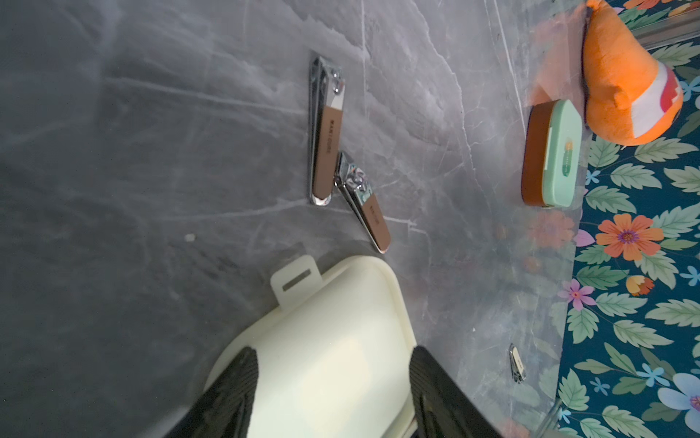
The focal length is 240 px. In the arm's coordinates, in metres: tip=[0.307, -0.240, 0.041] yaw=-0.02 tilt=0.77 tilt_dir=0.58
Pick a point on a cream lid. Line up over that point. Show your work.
Cream lid: at (341, 303)
Where the gripper would land: (304, 332)
Error right in the picture: about 0.021 m
Error up in the picture: about 0.008 m
Picture right, in the arm's axes = (cos(yaw), sin(yaw)) = (cos(-0.02), sin(-0.02)) = (1.000, -0.020)
Picture up, in the arm's axes = (-sin(yaw), cos(yaw)) = (0.020, 1.000)
Move = error right * picture right + error up * picture up = 0.021 * (1.000, -0.020) + 0.008 * (0.020, 1.000) = (0.021, 0.008) m
New position = tip + move = (0.307, -0.240) + (0.021, 0.008) = (0.328, -0.232) m
Length of the move = sqrt(0.021^2 + 0.008^2) = 0.022 m
Lined up to begin with (within 0.02 m)? 0.022 >= 0.02, so no
